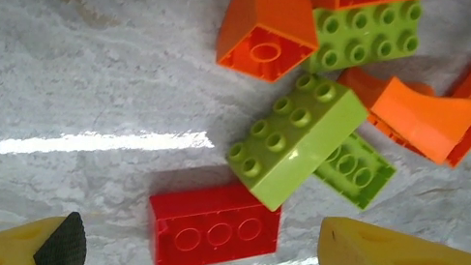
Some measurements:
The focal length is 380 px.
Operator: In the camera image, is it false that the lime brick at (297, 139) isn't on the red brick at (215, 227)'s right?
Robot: Yes
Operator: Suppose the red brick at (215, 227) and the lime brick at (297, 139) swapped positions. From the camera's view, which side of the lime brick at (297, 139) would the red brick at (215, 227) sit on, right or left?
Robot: Right
